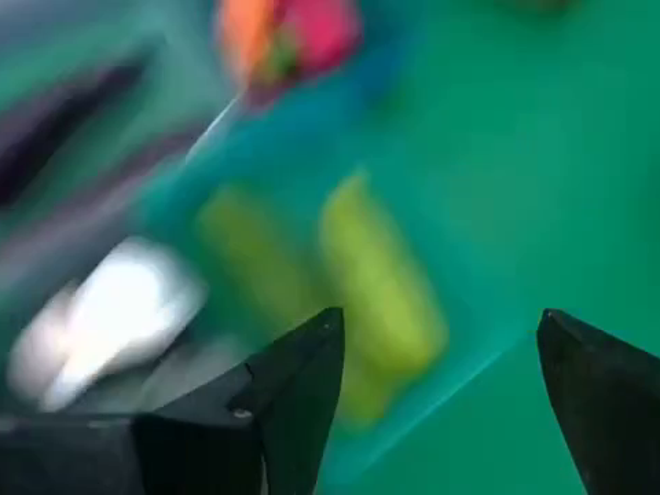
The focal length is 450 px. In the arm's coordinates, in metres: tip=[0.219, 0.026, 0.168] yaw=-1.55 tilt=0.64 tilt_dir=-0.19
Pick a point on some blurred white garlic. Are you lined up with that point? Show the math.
Blurred white garlic: at (107, 316)
Where the gripper would land if it went straight down: (366, 358)
Gap right in the image ≈ -0.135 m
Gap up in the image ≈ 0.020 m
Image right, in the arm's axes = (cos(yaw), sin(yaw)) = (cos(-1.55), sin(-1.55)) = (0.021, -1.000)
Image up, in the arm's axes = (-sin(yaw), cos(yaw)) = (1.000, 0.021)
Move = gap right · image right + gap up · image up = -0.135 · (0.021, -1.000) + 0.020 · (1.000, 0.021) = (0.017, 0.135) m
Target = tip + move = (0.219, 0.026) + (0.017, 0.135) = (0.236, 0.161) m
Distance to move = √(0.017² + 0.135²) = 0.136 m
Lined up (within 0.02 m)? 0.136 ≥ 0.02, so no
